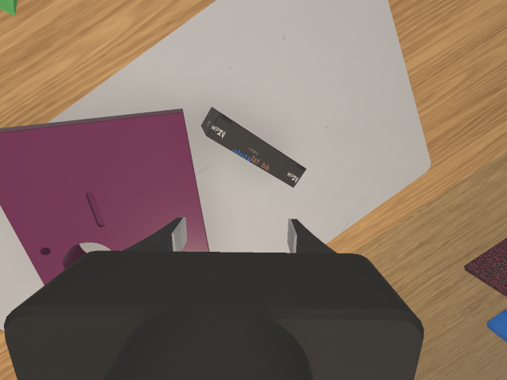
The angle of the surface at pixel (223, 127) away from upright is 90 degrees.
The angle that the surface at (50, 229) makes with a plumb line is 90 degrees.
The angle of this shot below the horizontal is 63 degrees.
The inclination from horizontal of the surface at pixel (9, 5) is 26 degrees.
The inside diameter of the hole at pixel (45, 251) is 0.7 cm.
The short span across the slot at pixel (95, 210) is 0.6 cm.
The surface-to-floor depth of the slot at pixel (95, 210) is 0.3 cm.
